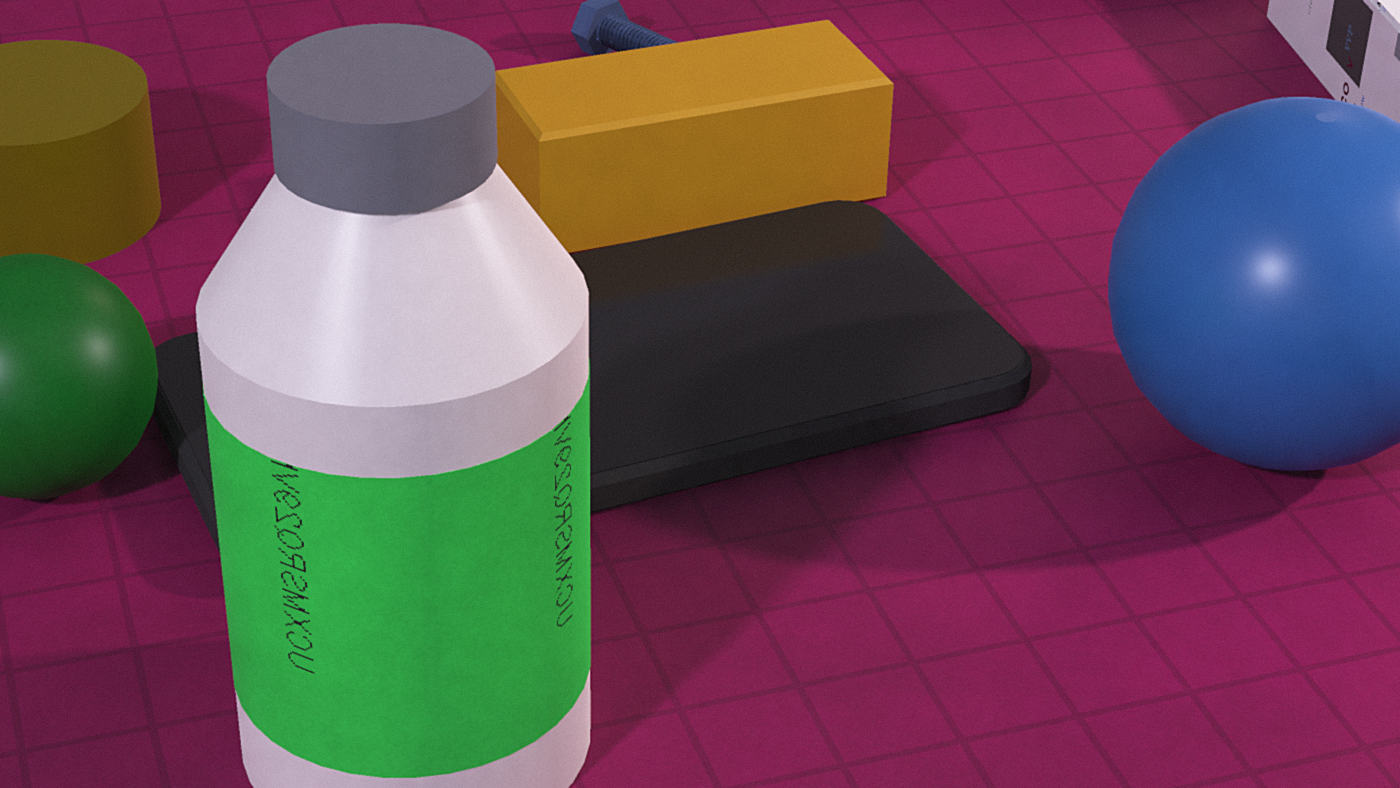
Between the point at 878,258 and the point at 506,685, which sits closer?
the point at 506,685

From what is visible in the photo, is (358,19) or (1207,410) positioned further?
(358,19)

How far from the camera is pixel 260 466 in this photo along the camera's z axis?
0.340 meters

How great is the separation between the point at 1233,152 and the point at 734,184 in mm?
127

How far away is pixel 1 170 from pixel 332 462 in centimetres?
19.3

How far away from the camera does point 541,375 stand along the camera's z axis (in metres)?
0.338

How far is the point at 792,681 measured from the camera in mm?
407

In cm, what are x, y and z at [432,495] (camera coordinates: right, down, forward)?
(-3.6, 1.4, 33.7)

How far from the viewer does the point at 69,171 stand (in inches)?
19.71

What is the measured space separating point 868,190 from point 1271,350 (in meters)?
0.137

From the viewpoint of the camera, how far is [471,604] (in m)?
0.349

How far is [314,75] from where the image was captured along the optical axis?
13.01 inches

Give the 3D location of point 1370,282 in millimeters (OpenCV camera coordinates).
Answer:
(111, -19, 417)

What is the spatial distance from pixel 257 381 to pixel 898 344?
0.573 ft

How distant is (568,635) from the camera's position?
1.209ft

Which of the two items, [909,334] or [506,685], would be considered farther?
[909,334]

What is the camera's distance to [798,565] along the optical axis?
17.04 inches

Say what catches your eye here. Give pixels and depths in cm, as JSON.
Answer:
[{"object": "block", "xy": [694, 133], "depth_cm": 51.4}, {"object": "bolt", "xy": [611, 29], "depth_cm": 59.1}]
